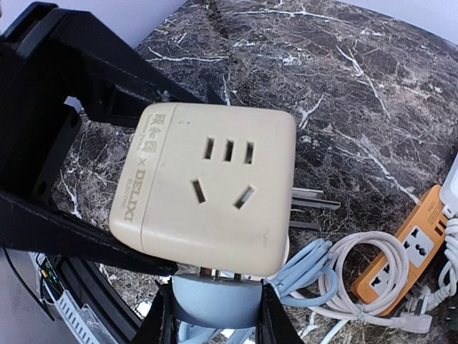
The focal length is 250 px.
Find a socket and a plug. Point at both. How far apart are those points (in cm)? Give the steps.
Socket: at (422, 232), depth ≈ 19.7 cm
Plug: at (202, 198), depth ≈ 7.1 cm
Offset in the image plane ≈ 22.7 cm
Depth offset = 19.7 - 7.1 = 12.6 cm
Straight-line distance = √(offset in the image plane² + depth offset²) = √(22.7² + 12.6²) = 26.0 cm
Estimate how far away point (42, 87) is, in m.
0.079
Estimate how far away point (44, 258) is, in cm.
36.9
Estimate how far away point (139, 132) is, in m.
0.082
